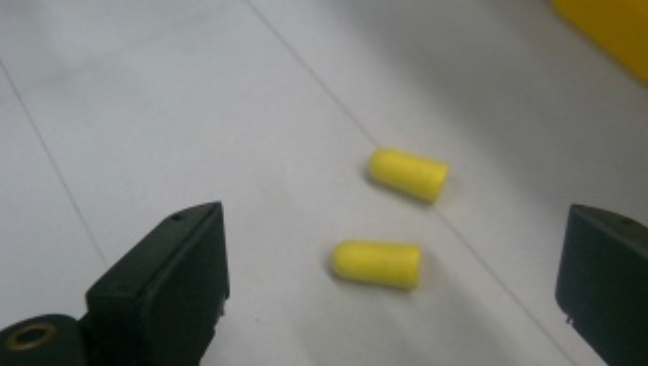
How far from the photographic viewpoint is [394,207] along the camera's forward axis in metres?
0.144

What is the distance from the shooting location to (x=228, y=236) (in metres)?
0.140

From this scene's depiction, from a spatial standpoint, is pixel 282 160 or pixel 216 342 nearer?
pixel 216 342

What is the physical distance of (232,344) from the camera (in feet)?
0.408

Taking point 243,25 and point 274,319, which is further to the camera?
point 243,25

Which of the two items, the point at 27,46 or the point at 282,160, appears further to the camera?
the point at 27,46

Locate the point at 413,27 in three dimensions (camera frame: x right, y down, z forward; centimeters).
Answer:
(3.6, -6.3, 18.3)

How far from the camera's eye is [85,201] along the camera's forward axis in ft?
0.482

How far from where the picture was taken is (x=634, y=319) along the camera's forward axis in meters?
0.074

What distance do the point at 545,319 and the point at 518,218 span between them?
3.3 cm

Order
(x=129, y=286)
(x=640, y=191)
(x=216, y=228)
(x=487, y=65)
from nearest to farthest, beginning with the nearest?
(x=129, y=286)
(x=216, y=228)
(x=640, y=191)
(x=487, y=65)

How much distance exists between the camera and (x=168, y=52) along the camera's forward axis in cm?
17.8

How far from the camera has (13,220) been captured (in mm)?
144

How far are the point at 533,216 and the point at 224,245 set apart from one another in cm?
9.9

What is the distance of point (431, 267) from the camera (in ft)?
0.438

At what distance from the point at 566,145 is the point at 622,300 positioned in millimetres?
90

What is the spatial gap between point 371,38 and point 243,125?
6.3cm

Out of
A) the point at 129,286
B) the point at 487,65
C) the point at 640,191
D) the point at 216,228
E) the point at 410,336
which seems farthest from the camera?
the point at 487,65

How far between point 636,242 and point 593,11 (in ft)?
0.428

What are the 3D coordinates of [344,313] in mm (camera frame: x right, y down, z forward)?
(6, 38, 128)

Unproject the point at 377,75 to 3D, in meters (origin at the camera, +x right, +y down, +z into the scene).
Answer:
(0.021, -0.040, 0.171)

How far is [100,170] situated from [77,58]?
0.052 meters

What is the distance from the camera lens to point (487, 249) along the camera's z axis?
13.6 centimetres
